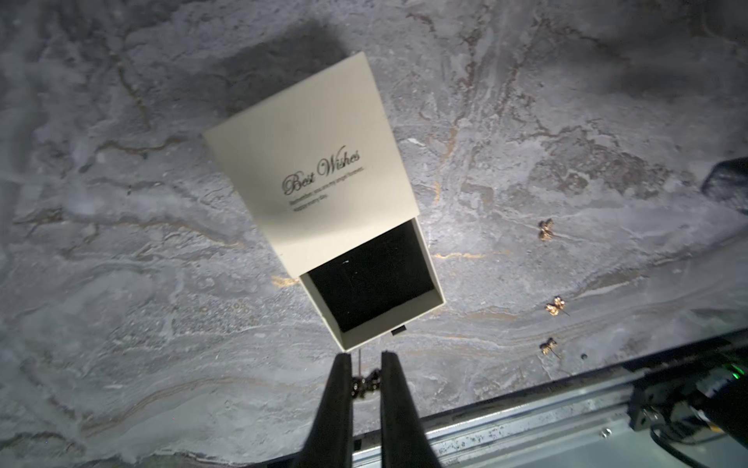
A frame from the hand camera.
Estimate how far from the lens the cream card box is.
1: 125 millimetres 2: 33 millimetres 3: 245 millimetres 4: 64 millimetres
1
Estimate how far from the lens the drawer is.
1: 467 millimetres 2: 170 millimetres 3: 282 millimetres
2
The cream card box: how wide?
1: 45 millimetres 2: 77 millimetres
2
